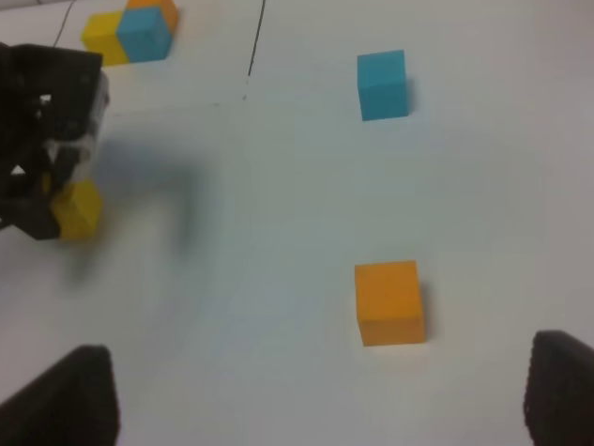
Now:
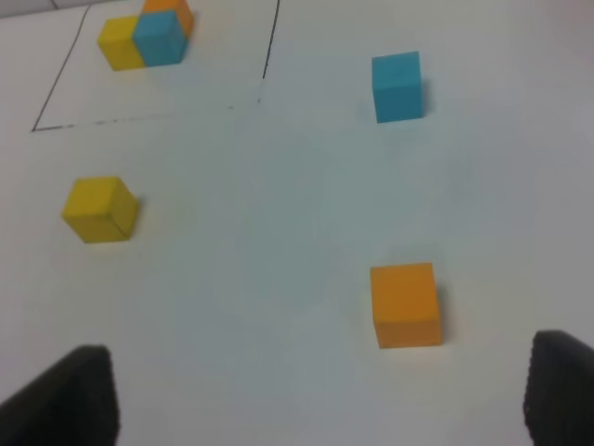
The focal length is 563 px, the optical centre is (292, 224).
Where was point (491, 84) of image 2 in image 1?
[475, 83]
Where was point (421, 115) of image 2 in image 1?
[407, 114]
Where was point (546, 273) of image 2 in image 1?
[528, 271]
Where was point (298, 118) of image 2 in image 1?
[284, 116]
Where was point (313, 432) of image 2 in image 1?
[297, 430]
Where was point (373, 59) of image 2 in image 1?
[358, 57]
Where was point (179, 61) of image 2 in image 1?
[164, 57]
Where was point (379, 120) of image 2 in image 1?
[364, 118]
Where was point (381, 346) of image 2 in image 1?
[364, 344]
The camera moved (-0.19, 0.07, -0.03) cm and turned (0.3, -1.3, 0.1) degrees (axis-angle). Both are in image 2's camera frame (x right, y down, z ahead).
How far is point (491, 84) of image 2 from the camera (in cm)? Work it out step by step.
Same point in image 1: (475, 83)
Lens distortion: small
Corrected for the turn = (475, 83) rotated by (-0.3, 1.3, -0.1) degrees = (489, 85)
Parallax in x = 489 − 491 = -2 px, too small to triangulate
Depth by eye ≈ 49.9 cm
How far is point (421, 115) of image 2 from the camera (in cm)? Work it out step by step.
Same point in image 1: (407, 114)
Lens distortion: small
Corrected for the turn = (407, 114) rotated by (-0.3, 1.3, -0.1) degrees = (420, 116)
Parallax in x = 420 − 421 = -1 px, too small to triangulate
Depth by eye ≈ 49.2 cm
